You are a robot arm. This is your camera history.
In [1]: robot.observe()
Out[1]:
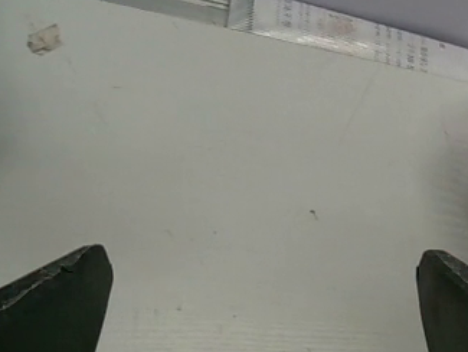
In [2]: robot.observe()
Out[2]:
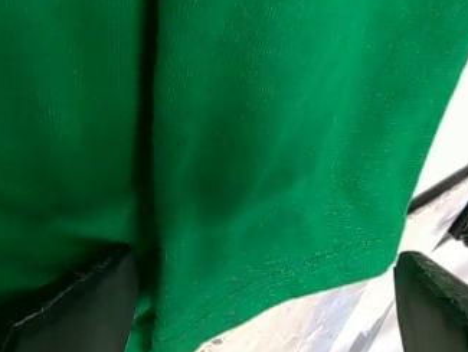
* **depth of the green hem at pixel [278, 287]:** 7.8 inches
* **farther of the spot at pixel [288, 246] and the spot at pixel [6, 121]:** the spot at pixel [288, 246]
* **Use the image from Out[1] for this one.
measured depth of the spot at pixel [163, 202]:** 18.1 inches
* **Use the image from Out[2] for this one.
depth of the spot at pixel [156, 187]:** 5.3 inches
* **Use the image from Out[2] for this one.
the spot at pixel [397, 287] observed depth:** 5.5 inches
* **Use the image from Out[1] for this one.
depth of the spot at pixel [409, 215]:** 20.1 inches
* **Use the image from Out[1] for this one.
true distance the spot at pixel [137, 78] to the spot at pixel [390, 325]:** 11.8 inches
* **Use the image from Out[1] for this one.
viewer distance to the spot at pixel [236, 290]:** 17.6 inches
